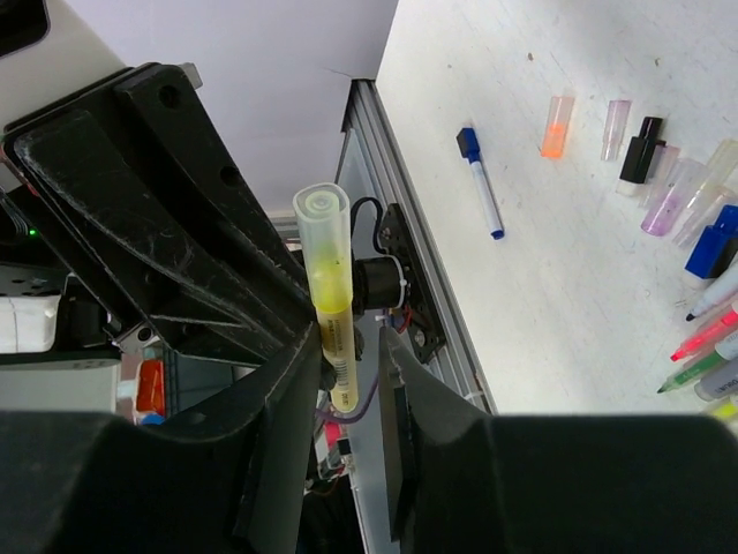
gripper to the blue-and-white pen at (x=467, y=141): go left or go right?
Answer:
right
Is the cap at (x=641, y=149) leftward or rightward of the gripper?
Answer:
right
Verify: TCP axis passes within 20mm of the yellow highlighter at (x=321, y=204). Write 1 for yes and 0 for no.
Answer:
0
how much further does the gripper need to advance to be level with the cap at (x=641, y=149)
Use mm.
Answer:
121mm
How much more forward travel do the fingers need to be level with the blue-and-white pen? Use mm.
Answer:
261mm
